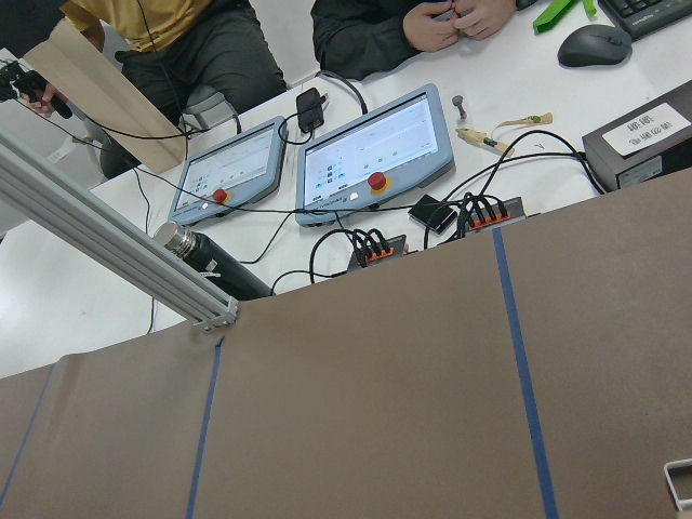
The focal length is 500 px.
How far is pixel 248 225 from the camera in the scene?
100.8cm

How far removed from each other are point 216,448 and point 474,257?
38.3cm

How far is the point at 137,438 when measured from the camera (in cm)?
68.4

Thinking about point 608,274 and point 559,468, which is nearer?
point 559,468

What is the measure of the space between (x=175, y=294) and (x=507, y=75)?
65.4 centimetres

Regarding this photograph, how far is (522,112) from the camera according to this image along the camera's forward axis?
31.30 inches

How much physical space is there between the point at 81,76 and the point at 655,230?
1.160 m

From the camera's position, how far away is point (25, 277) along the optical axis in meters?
1.407

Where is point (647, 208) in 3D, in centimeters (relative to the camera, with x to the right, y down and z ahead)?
(30.0, -5.0, 50.0)

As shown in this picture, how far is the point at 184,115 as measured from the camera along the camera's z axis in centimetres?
162.6

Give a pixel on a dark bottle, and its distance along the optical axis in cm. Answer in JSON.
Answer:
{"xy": [211, 265], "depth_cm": 71.9}

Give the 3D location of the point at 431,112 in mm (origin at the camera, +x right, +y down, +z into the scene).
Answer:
(145, -249, 858)

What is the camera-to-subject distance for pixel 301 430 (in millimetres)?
561

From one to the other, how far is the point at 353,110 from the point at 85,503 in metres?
0.821

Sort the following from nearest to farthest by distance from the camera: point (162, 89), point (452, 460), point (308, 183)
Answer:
point (452, 460)
point (308, 183)
point (162, 89)

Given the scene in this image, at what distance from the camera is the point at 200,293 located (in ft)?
2.141

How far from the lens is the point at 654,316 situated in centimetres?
44.3

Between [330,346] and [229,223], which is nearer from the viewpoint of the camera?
[330,346]
